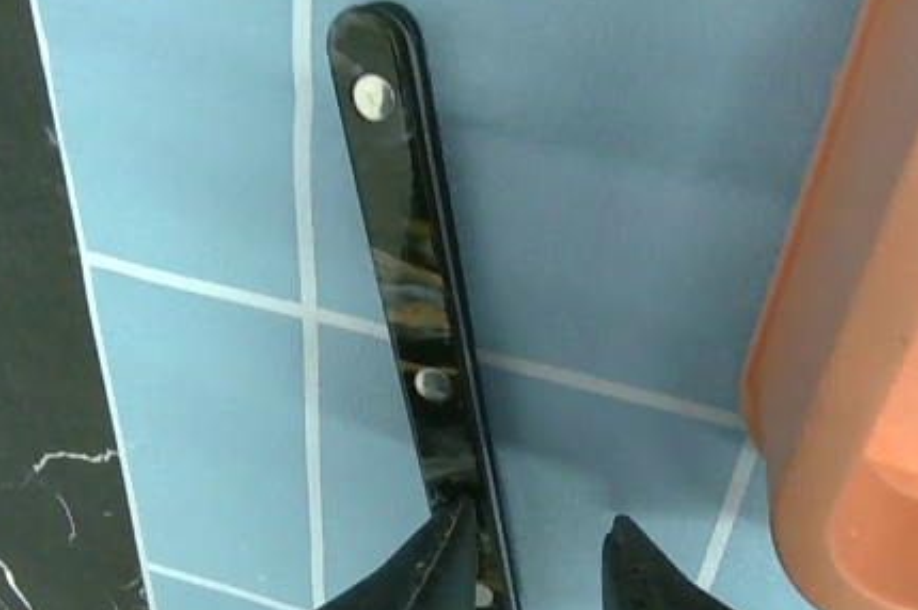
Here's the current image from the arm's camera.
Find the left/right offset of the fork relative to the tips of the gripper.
For the fork: 21 millimetres left.
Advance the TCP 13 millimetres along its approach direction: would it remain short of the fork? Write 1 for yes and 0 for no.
1
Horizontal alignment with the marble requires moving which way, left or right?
Left for the marble.
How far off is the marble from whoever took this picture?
Looks like 218 millimetres.
